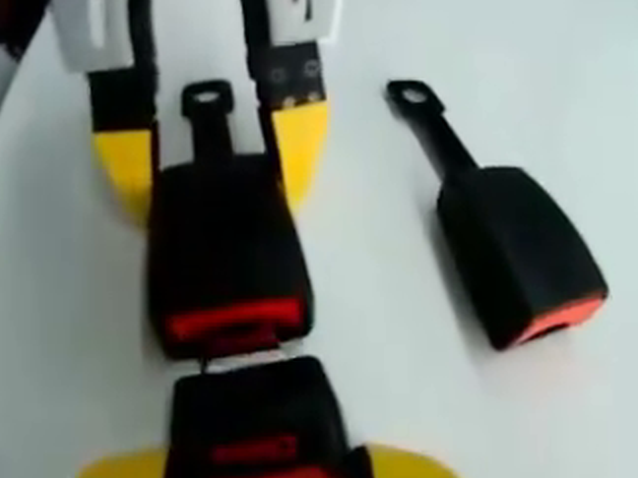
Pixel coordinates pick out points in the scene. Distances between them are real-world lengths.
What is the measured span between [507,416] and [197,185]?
0.471 ft

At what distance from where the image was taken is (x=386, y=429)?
13.1 centimetres

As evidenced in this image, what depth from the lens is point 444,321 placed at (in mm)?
155

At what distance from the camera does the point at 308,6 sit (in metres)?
0.13

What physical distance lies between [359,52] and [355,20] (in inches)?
1.95

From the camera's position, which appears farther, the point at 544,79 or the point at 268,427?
the point at 544,79

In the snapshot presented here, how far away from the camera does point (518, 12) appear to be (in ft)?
1.16

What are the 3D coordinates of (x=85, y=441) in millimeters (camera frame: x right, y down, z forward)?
(-79, 70, 115)

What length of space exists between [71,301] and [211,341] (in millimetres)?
68

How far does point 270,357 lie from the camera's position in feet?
0.45

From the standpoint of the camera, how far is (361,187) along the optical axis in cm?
18.8

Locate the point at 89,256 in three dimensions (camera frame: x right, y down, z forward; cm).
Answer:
(-9.6, 0.6, 15.6)

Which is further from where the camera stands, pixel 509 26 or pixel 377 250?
pixel 509 26

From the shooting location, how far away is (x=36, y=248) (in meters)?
0.15

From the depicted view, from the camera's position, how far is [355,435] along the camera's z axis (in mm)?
128

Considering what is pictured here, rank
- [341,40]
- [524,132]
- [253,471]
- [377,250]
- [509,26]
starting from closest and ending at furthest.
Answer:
1. [253,471]
2. [377,250]
3. [524,132]
4. [341,40]
5. [509,26]

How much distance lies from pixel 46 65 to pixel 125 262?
0.652 ft

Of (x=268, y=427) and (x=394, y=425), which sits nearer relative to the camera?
(x=268, y=427)

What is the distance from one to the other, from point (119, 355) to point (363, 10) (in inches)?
11.71

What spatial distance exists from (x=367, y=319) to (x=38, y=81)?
262 millimetres

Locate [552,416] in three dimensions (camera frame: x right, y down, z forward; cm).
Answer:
(9.7, 6.7, 13.7)

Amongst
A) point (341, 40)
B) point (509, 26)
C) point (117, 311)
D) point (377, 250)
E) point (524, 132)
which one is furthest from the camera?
point (509, 26)

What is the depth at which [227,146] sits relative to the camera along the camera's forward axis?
187mm
